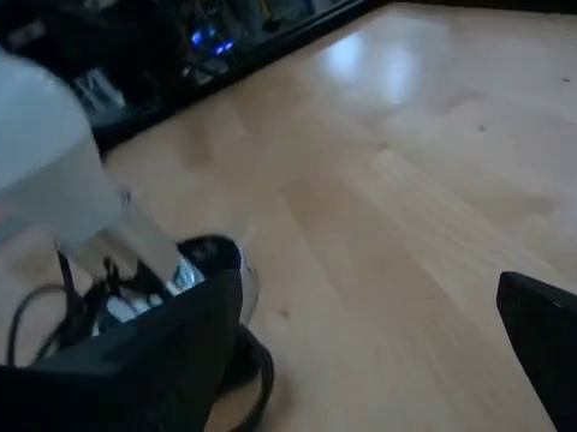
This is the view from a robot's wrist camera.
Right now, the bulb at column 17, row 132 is 144 mm from the gripper tips.
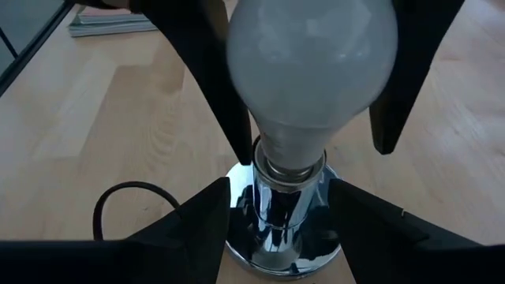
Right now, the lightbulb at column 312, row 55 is 60 mm from the gripper tips.
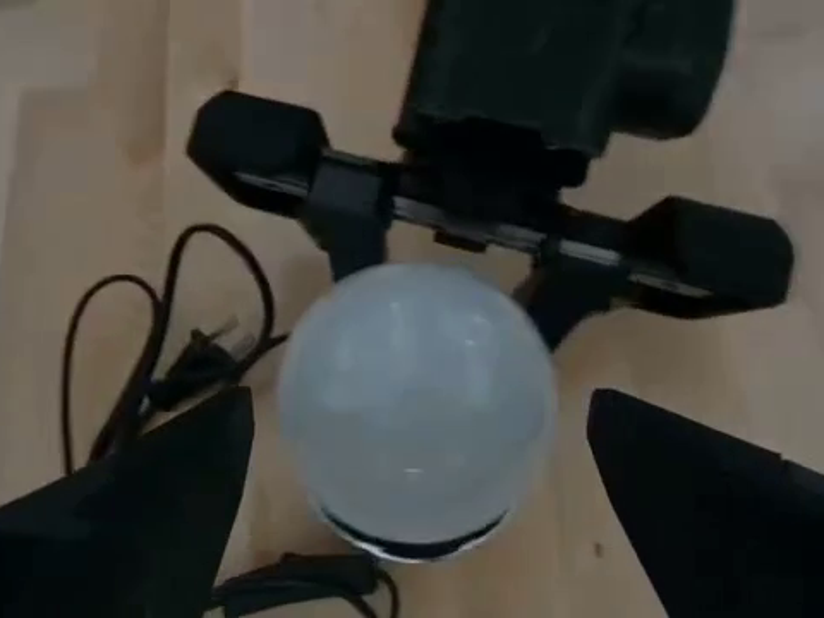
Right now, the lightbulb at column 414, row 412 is 10 mm from the gripper tips.
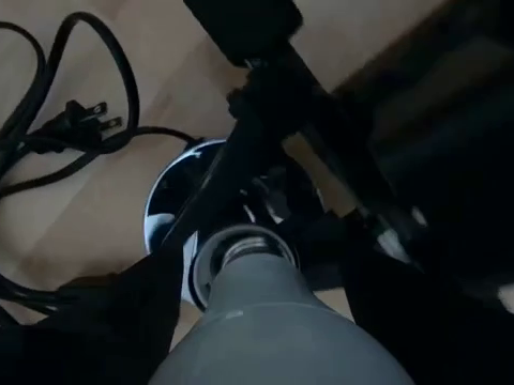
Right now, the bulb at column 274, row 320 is 47 mm from the gripper tips.
